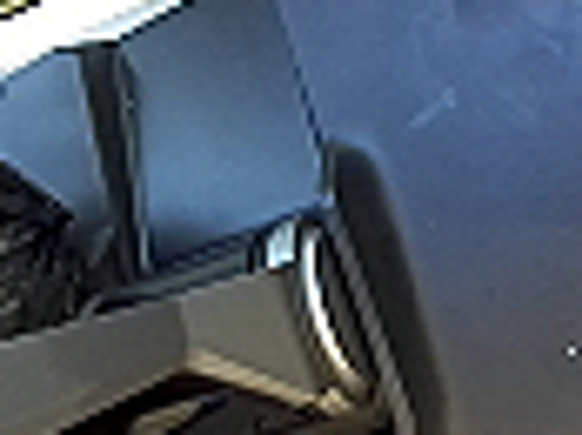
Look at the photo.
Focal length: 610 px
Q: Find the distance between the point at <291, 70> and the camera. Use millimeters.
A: 469
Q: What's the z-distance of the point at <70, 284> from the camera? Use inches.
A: 17.2
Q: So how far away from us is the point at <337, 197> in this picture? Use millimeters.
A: 415
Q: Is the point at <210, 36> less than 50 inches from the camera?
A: yes
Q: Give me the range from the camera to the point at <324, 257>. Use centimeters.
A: 34.7
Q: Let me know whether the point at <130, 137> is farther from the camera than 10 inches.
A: yes
